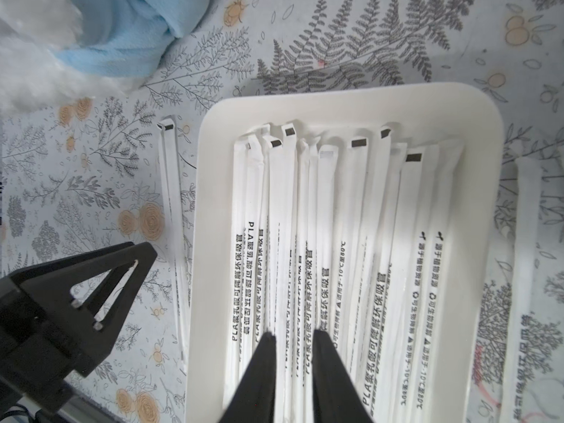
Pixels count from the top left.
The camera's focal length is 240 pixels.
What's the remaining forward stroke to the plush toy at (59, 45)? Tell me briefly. 115 mm ahead.
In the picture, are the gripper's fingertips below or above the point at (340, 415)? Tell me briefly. In the picture, the gripper's fingertips are above the point at (340, 415).
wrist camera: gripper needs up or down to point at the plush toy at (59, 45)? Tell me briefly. Up, in its own frame.
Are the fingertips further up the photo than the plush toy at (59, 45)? No.
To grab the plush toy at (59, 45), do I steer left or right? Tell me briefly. Pretty sure it's left.
